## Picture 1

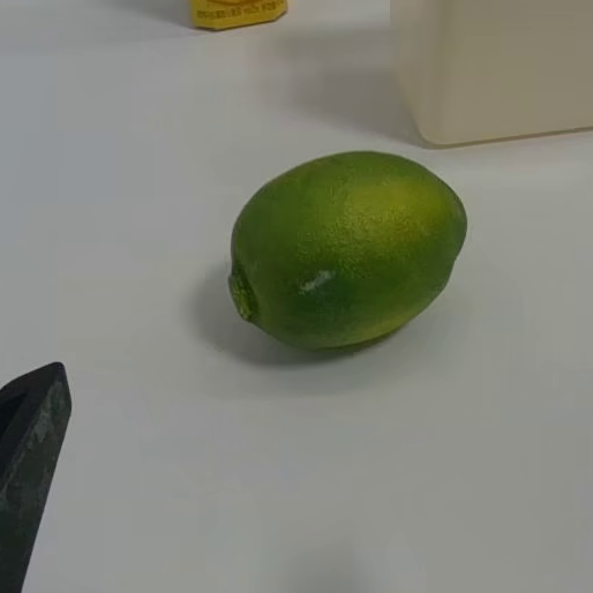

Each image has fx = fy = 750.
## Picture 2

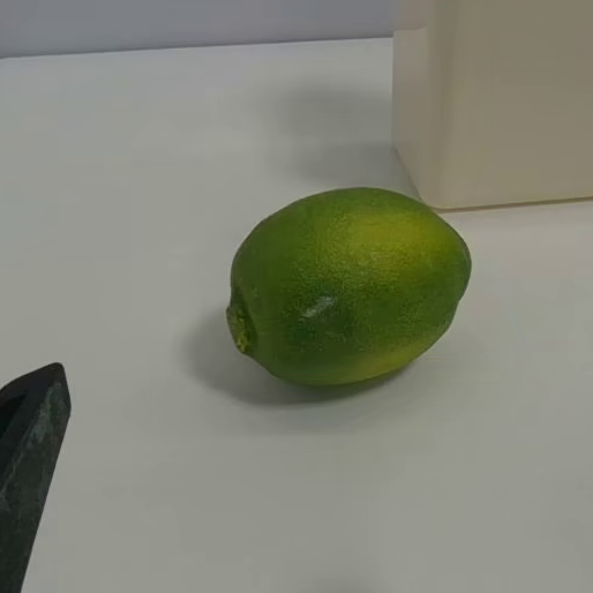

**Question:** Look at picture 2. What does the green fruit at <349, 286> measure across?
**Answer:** 3.3in.

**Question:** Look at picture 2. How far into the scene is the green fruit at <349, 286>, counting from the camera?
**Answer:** 9.7in.

